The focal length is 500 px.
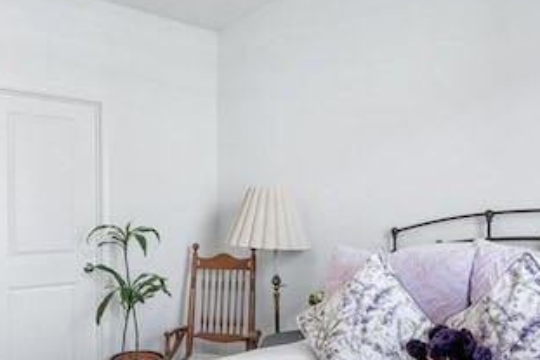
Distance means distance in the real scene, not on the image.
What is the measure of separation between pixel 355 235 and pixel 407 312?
1.07 m

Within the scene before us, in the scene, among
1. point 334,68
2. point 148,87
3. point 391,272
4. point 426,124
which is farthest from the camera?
point 148,87

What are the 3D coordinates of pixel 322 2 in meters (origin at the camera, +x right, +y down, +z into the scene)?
(0.28, -1.01, 3.01)

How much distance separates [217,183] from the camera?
3.78m

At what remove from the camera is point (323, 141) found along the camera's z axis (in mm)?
2952

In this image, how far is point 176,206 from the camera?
3546 mm

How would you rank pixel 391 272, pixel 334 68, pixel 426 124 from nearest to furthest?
pixel 391 272, pixel 426 124, pixel 334 68

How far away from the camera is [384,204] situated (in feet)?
8.62

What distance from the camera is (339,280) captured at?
82.3 inches

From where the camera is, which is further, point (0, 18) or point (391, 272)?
point (0, 18)

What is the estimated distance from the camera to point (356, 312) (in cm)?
170

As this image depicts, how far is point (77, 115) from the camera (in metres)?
3.12

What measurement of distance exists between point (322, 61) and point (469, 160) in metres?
1.06

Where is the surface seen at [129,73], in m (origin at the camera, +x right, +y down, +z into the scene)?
(-0.97, -0.72, 3.35)

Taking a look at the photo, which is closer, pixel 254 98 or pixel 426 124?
pixel 426 124

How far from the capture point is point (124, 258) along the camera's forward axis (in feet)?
10.7

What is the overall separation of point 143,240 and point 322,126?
1291 millimetres

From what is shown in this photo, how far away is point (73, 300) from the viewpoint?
3.02 meters

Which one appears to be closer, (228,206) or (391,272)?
(391,272)

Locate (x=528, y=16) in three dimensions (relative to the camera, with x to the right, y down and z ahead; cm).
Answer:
(99, -63, 216)

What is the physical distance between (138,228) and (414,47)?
6.32 feet

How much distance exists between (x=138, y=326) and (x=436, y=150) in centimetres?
221

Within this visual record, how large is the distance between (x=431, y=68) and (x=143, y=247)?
6.30ft
